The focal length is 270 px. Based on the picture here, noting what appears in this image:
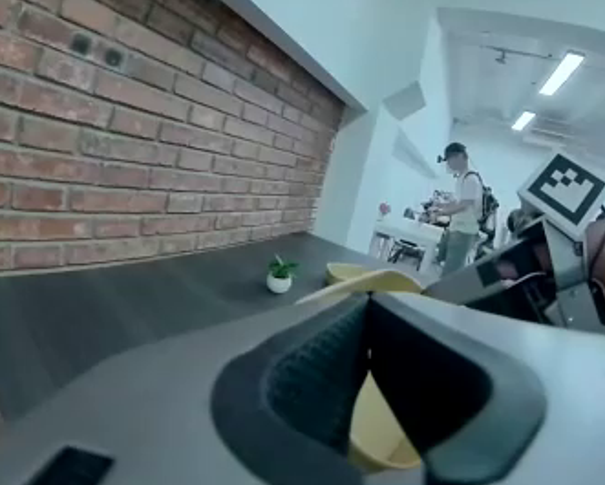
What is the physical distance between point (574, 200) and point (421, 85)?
1256mm

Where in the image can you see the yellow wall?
(375, 423)

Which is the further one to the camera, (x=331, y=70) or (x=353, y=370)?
(x=331, y=70)

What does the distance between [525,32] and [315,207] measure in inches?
61.12

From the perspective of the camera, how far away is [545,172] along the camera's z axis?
169 mm

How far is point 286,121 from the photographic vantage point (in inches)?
37.58

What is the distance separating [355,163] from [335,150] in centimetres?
12.9

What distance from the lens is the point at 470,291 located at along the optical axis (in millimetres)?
206

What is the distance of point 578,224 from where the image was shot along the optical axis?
14.7cm

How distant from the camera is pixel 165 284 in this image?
2.079ft

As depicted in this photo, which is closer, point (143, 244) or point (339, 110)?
point (143, 244)

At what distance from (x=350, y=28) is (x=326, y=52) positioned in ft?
0.632

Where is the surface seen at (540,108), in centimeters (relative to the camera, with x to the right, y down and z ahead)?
(416.0, -211.4, 331.0)

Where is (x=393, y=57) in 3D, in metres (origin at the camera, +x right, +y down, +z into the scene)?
(0.427, -0.889, 1.083)

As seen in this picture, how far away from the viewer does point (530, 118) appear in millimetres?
3537

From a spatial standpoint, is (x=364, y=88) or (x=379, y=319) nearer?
(x=379, y=319)

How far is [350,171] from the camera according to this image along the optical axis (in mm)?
1301

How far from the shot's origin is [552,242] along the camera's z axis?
0.526 feet
